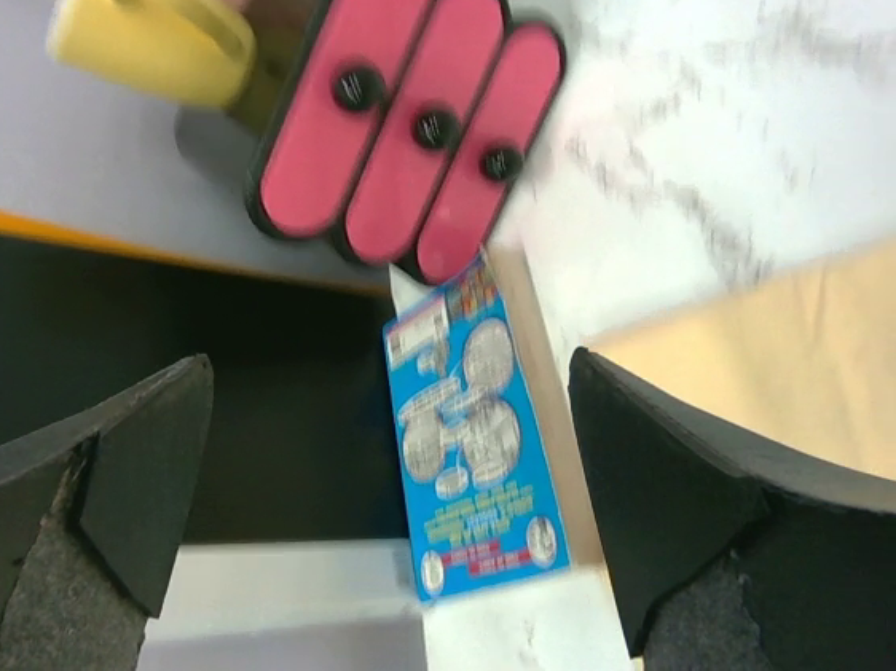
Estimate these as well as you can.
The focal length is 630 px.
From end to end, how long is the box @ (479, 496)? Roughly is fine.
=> Around 19 cm long.
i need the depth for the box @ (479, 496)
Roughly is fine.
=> 37 cm or so.
